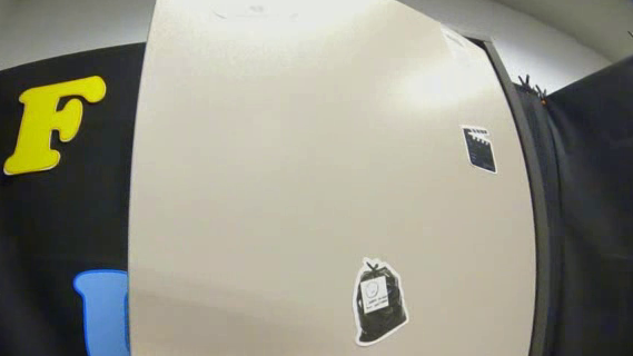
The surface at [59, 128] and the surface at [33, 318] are 0.557 m apart.
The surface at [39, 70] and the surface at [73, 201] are 0.539 m apart.
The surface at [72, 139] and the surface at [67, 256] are 0.340 m apart.
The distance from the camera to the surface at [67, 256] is 0.661 m.
